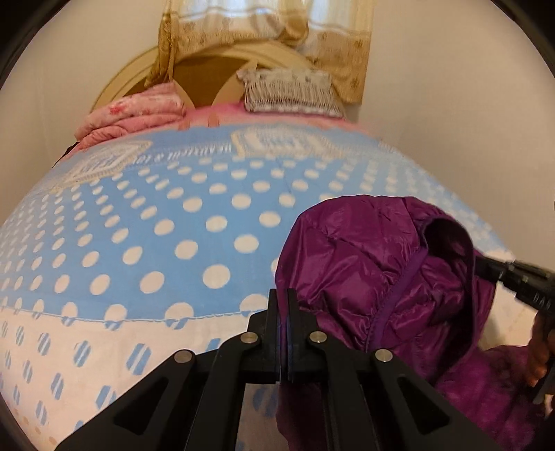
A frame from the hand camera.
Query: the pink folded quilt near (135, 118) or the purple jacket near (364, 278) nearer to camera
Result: the purple jacket
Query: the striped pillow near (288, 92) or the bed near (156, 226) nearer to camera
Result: the bed
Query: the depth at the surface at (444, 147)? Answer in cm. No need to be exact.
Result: 108 centimeters
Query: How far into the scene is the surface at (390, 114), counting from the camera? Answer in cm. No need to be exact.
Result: 134 centimeters
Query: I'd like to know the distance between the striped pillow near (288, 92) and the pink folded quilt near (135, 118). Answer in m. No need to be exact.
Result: 0.78 meters
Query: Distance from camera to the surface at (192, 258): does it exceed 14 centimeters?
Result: yes
